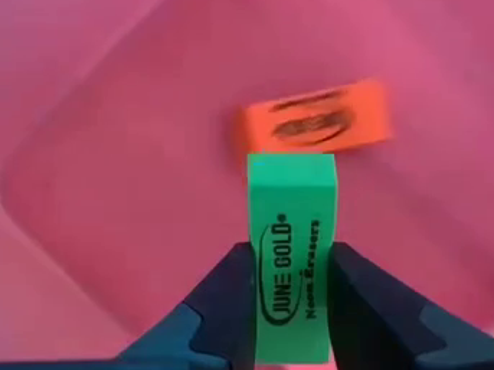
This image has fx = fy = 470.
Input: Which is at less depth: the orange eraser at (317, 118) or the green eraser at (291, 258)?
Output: The green eraser
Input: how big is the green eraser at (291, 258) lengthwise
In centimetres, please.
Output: Roughly 5 centimetres
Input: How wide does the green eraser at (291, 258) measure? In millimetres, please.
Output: Roughly 15 millimetres
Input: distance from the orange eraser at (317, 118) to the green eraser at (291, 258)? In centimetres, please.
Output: Roughly 7 centimetres
